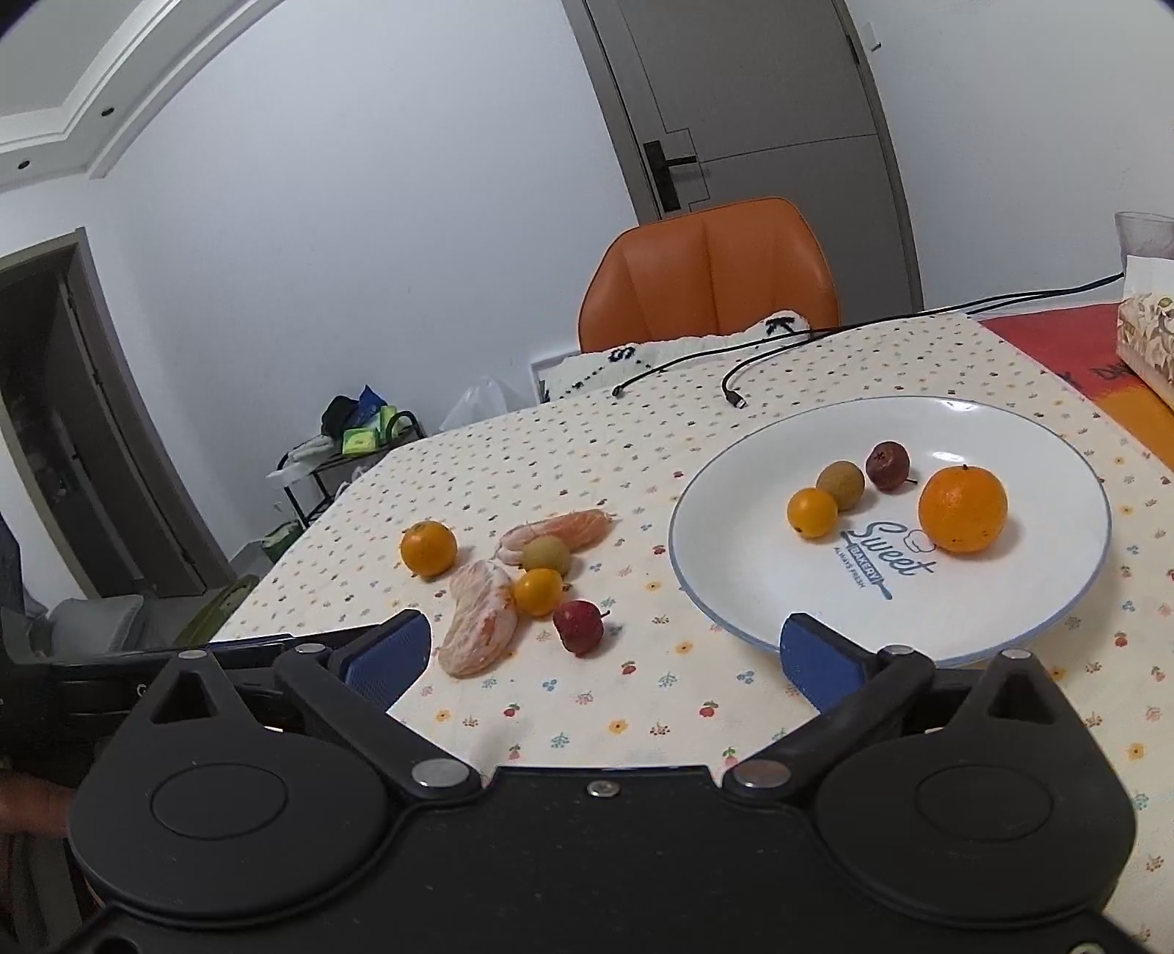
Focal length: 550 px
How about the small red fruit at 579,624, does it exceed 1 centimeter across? yes
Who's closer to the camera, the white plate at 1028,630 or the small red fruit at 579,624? It's the white plate.
